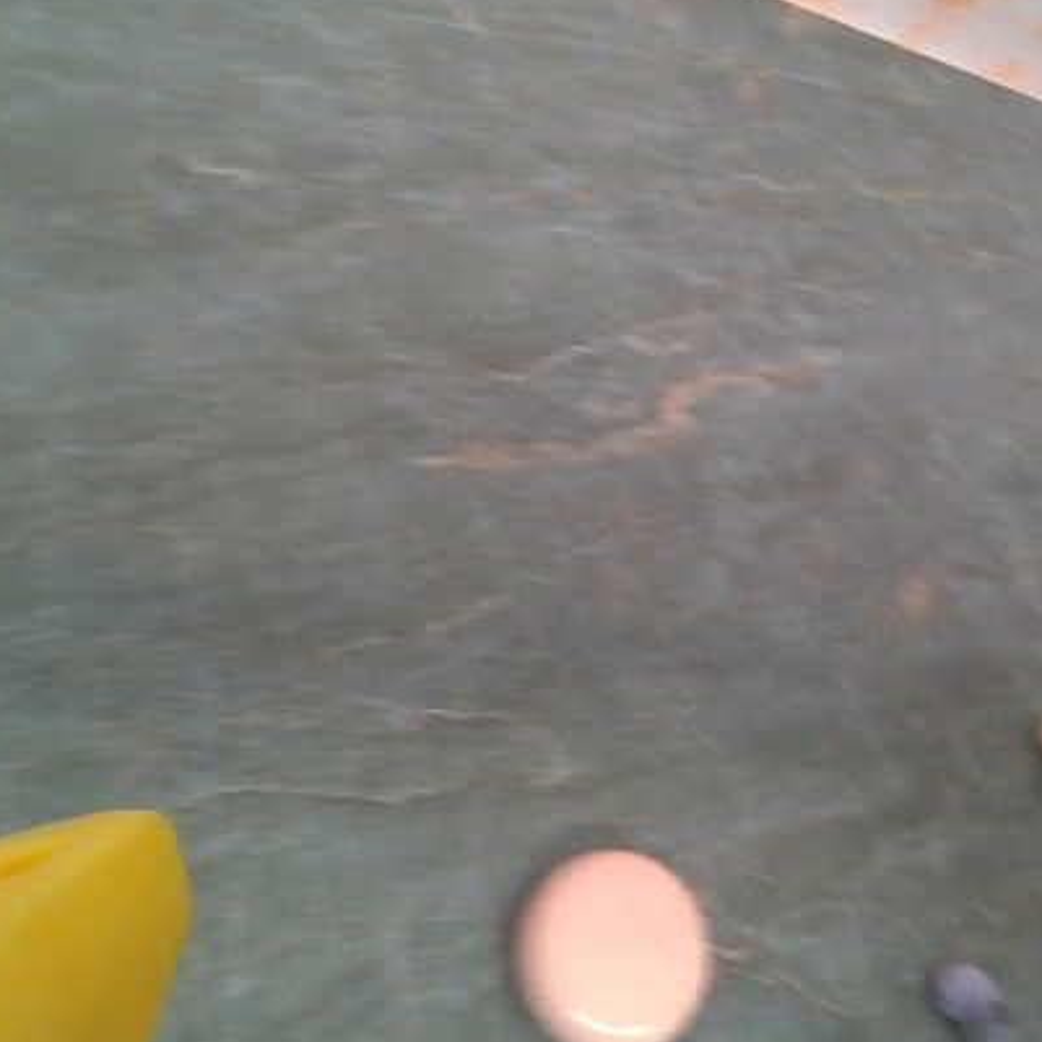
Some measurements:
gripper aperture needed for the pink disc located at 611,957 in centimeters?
5.1
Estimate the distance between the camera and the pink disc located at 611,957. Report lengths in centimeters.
25.2
